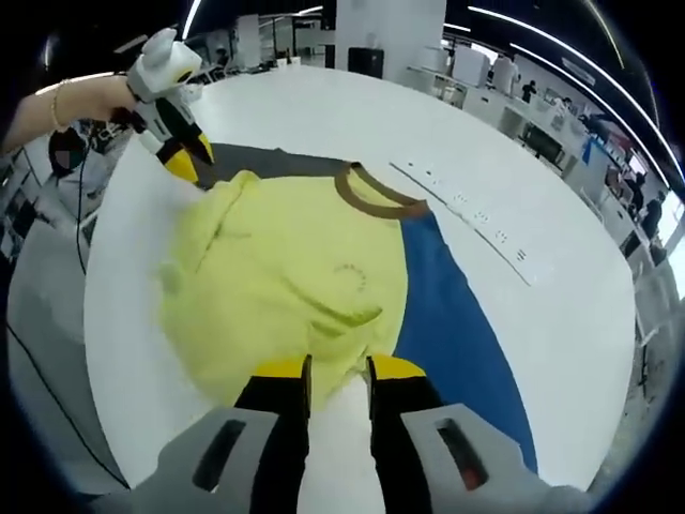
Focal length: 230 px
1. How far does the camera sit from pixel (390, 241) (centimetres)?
24.8
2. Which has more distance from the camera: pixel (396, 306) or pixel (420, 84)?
pixel (420, 84)
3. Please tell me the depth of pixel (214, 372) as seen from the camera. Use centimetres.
15.9
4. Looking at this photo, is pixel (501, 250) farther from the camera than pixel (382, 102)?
No.
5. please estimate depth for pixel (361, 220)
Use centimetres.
26.6
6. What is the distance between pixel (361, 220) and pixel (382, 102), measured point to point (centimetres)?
54.5
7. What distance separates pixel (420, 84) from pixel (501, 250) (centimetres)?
279.7
